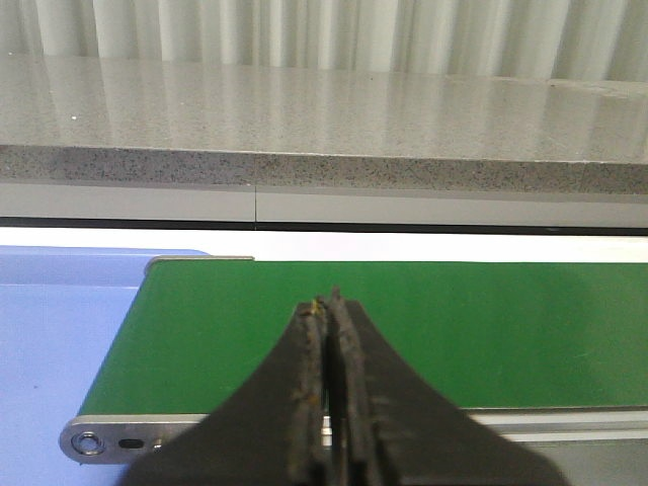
**Question:** Determine whether point 145,133 is located at a distance greater than 30 cm from the camera. Reply YES or NO.
**Answer:** YES.

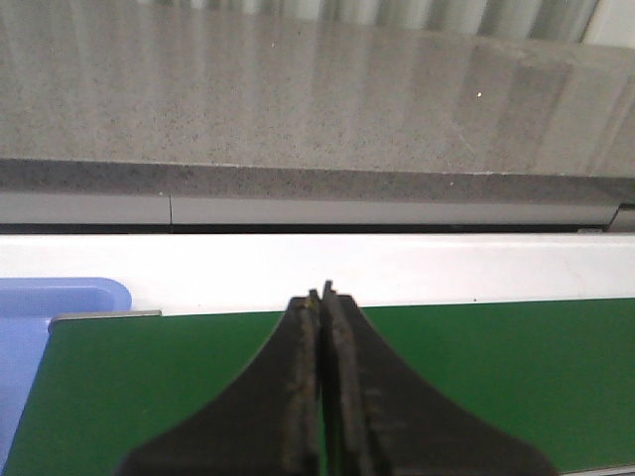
**Question:** Determine whether point 241,288 is located at a distance greater than 100 cm from the camera. Reply YES or NO.
**Answer:** NO.

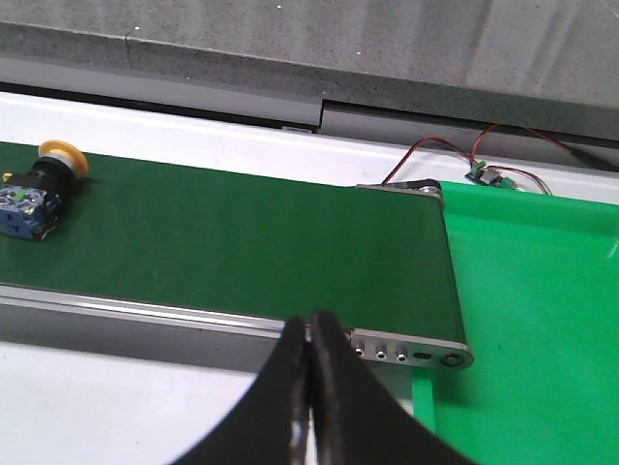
**Question:** Determine whether point 34,375 is located at a distance greater than 64 cm from the camera. Reply YES or NO.
**Answer:** NO.

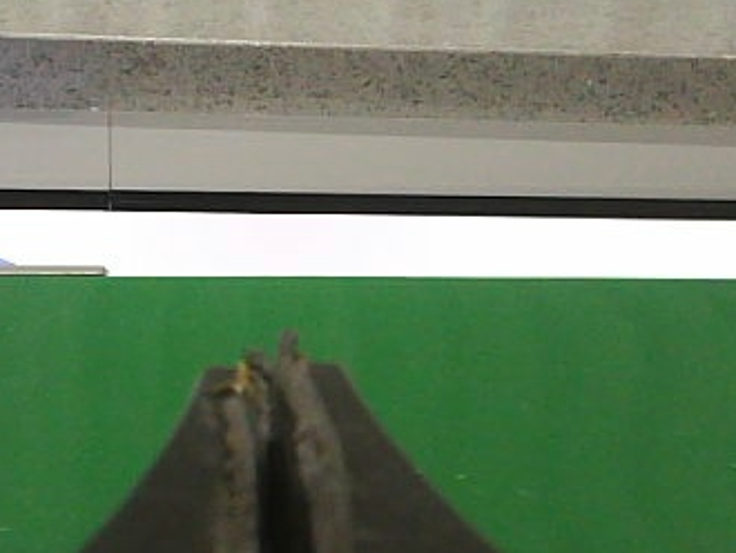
**Question:** Determine whether point 217,154 is located at a distance greater than 130 cm from the camera. Reply YES or NO.
**Answer:** NO.

